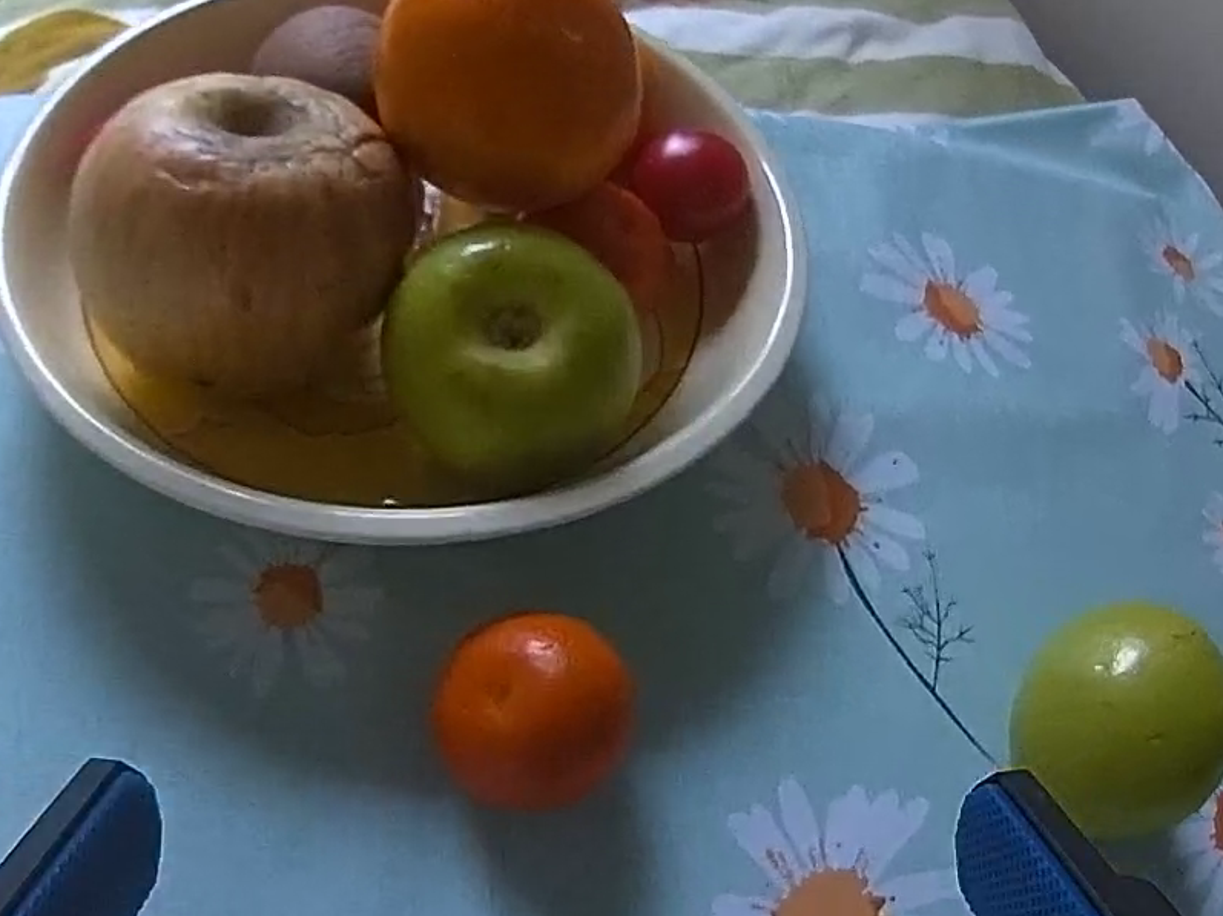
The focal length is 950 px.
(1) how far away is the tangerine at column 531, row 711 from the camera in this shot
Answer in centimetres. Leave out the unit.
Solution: 15.7
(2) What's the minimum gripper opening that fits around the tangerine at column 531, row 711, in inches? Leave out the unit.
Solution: 1.4
